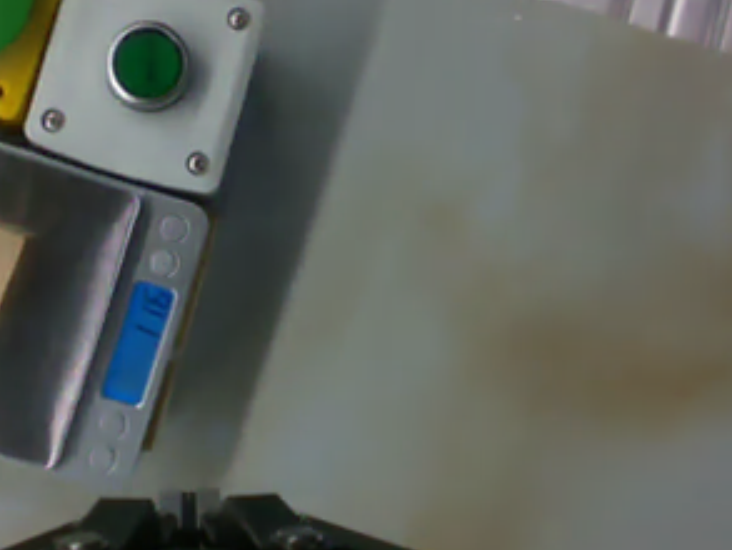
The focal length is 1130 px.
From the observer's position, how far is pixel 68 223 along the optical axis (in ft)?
1.217

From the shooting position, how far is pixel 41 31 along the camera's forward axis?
37.0cm

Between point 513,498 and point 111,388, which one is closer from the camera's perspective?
point 111,388

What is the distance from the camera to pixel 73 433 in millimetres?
377

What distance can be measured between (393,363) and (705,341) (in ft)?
0.419

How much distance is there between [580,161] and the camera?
0.474m

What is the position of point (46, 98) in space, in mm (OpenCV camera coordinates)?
(-106, -59, 364)

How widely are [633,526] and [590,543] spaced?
1.9 cm

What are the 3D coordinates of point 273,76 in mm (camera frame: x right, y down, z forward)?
(-37, -80, 450)

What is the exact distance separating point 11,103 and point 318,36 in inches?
5.37

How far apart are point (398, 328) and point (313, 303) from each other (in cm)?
3.6

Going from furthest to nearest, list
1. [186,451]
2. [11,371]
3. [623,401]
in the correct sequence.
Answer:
[623,401]
[186,451]
[11,371]

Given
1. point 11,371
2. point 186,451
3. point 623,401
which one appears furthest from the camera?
point 623,401

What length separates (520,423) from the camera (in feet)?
1.544

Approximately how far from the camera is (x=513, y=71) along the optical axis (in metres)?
0.468

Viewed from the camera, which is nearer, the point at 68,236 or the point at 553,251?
the point at 68,236

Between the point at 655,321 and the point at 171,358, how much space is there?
204mm

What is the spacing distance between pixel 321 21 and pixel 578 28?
0.347ft

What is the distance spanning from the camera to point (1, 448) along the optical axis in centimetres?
37.0

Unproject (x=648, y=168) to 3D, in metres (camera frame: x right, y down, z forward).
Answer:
(0.114, -0.044, 0.479)

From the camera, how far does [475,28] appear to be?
1.526 feet

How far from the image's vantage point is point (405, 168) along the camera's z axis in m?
0.460
